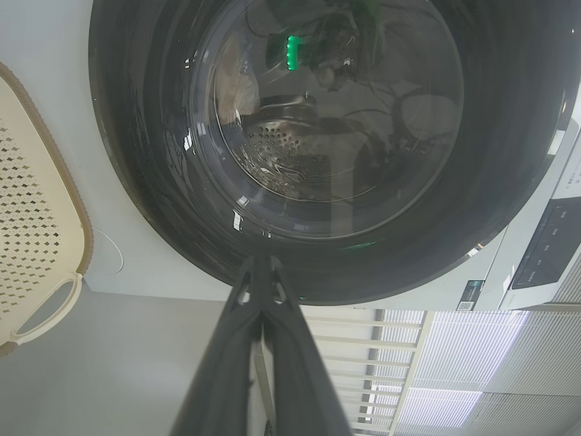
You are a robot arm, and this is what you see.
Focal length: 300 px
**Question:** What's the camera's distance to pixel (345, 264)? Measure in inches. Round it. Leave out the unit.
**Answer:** 15

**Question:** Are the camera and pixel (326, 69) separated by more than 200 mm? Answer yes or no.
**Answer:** Yes

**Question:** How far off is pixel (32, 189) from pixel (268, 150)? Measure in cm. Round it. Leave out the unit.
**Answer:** 32

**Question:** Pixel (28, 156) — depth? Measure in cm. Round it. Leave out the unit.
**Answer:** 34

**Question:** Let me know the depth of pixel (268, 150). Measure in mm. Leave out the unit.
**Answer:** 348

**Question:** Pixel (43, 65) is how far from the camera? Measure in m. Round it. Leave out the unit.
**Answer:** 0.31

